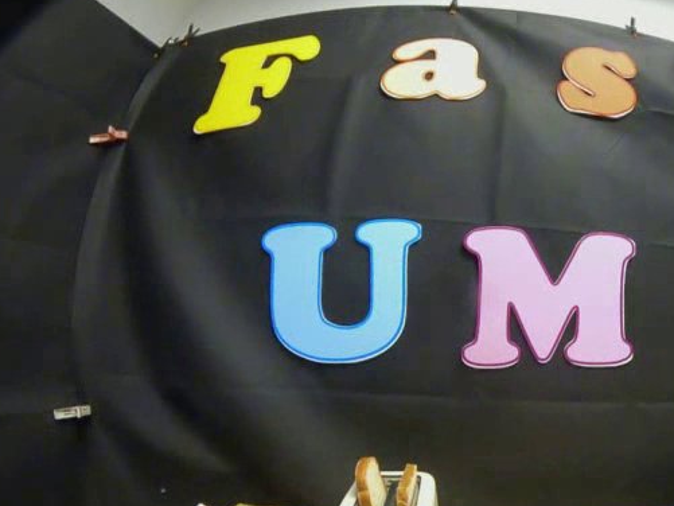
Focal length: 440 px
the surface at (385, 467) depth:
0.739 m
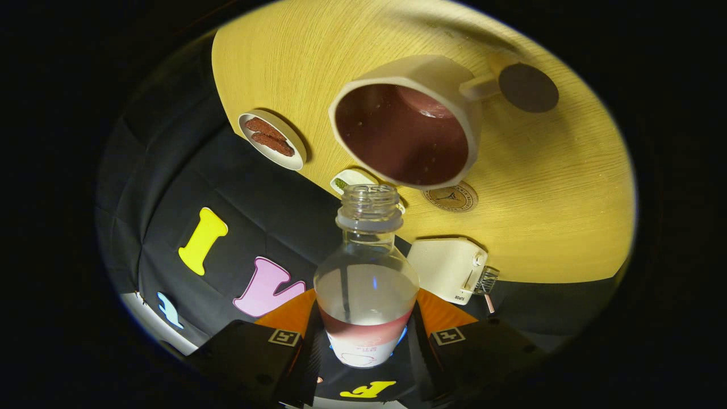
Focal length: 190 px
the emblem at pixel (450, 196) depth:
0.266 m
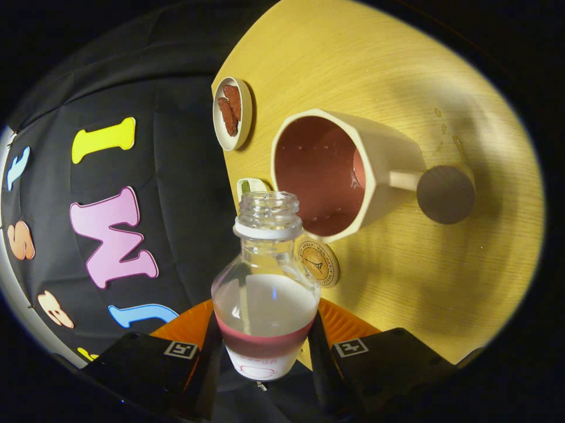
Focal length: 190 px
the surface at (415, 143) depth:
0.131 m
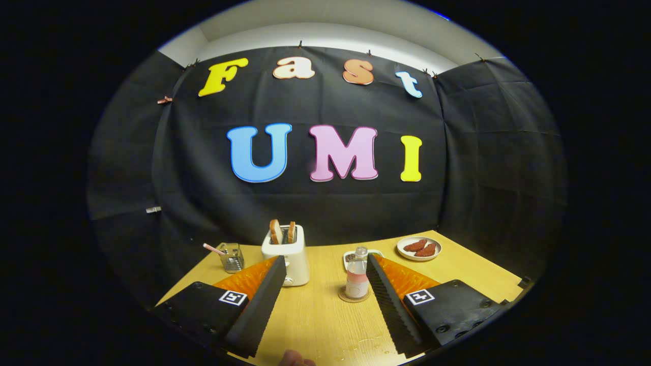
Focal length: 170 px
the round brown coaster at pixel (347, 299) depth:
0.349 m
